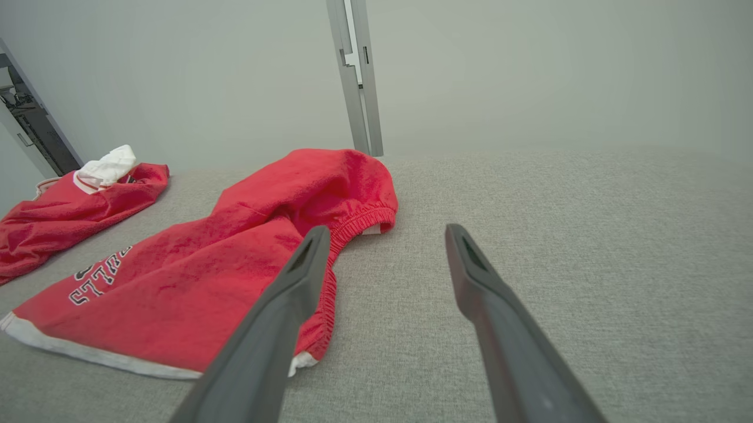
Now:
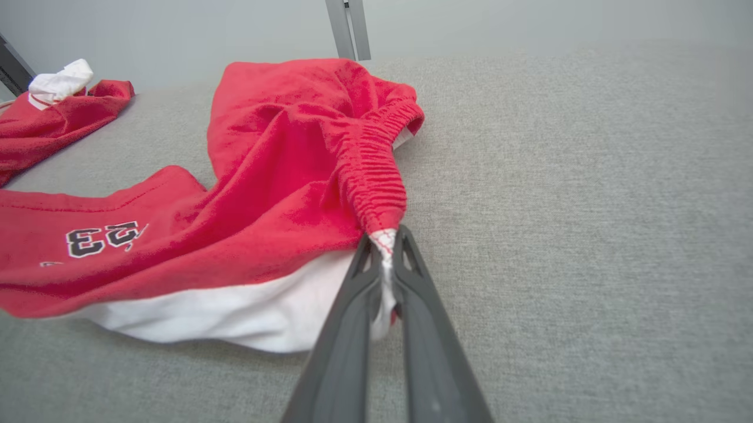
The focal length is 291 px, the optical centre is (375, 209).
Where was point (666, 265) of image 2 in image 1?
[675, 387]
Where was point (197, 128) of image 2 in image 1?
hidden
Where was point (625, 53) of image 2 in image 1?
[615, 165]
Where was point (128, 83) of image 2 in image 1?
[165, 167]
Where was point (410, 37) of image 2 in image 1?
[418, 129]
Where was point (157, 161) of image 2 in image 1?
hidden
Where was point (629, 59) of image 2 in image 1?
[619, 171]
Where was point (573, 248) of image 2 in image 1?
[594, 369]
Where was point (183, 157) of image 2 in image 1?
hidden
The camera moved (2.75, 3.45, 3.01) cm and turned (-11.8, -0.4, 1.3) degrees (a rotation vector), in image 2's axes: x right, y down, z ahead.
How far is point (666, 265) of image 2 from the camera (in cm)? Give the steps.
In image 1: (675, 387)
Lens distortion: too large to triangulate
Estimated depth ≈ 13.4 cm
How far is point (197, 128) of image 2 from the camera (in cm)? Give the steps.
In image 1: hidden, so can't triangulate
Estimated depth ≈ 29.6 cm
